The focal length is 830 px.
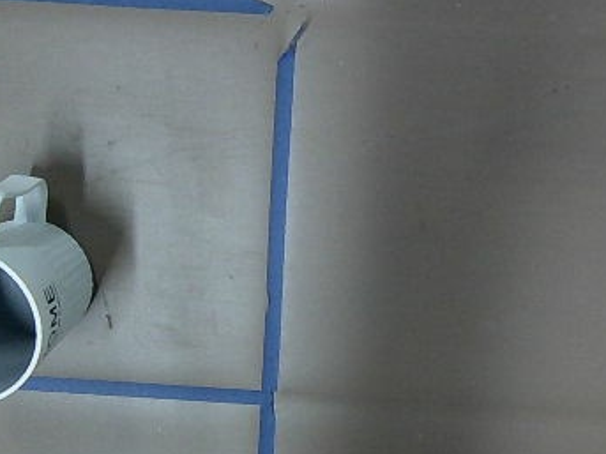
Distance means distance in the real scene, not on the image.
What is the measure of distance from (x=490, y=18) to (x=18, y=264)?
11.26 inches

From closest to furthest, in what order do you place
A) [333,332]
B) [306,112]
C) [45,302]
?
[45,302] < [306,112] < [333,332]

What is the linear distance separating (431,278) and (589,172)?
0.111 metres

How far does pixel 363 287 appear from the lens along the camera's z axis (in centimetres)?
50.2

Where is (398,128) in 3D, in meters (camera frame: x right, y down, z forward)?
(0.055, -0.057, 0.477)

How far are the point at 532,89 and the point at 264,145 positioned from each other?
15.8 centimetres

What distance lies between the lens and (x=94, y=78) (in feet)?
1.582

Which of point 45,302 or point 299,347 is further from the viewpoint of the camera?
point 299,347

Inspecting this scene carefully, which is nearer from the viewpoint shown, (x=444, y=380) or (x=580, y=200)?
(x=580, y=200)

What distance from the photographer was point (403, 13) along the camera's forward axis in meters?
0.461

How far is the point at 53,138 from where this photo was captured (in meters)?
0.493

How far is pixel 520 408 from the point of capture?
514 mm

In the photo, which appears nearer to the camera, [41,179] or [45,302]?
[45,302]

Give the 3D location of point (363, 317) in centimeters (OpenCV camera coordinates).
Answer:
(3.7, 5.5, 50.6)

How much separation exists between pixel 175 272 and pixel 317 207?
0.096 m

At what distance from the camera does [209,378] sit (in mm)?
524

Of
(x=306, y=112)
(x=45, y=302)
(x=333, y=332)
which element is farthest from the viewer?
(x=333, y=332)

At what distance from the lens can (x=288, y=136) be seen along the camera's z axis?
1.584ft

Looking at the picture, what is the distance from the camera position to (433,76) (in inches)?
18.45

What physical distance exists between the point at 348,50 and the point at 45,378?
0.924 feet

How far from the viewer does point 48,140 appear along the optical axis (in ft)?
1.620

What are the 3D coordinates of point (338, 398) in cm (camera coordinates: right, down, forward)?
(2.2, 10.8, 52.1)

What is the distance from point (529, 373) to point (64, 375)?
293mm
